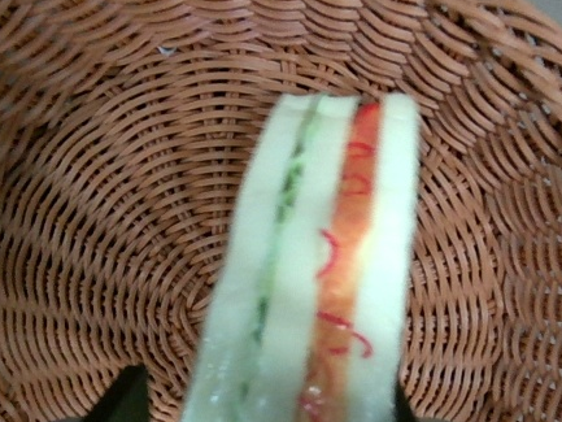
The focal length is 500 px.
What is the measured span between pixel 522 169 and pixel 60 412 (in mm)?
213

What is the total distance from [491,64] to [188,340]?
155 mm

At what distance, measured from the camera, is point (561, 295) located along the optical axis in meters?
0.17

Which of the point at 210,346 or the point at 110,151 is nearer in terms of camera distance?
the point at 210,346

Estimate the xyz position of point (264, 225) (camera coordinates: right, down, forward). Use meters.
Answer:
(-0.005, 0.004, 0.154)

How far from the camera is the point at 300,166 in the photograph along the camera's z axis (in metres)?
0.16

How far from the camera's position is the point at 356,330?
13.4 centimetres

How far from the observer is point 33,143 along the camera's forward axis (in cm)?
20.5

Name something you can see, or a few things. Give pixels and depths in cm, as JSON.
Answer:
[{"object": "basket", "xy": [79, 173], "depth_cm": 20.5}, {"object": "sandwich", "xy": [314, 288], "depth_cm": 14.0}]

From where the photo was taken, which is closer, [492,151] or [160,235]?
[492,151]

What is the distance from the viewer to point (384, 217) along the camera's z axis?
0.491 feet

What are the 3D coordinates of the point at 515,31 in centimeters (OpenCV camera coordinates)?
(6.9, -5.3, 14.6)

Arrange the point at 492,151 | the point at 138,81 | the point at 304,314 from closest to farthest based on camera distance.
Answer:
the point at 304,314
the point at 492,151
the point at 138,81

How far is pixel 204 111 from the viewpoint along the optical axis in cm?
19.6

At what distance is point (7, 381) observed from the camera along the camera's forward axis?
0.22m

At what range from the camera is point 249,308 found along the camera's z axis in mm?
142

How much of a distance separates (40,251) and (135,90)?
0.08 meters

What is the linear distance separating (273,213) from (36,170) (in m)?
0.11
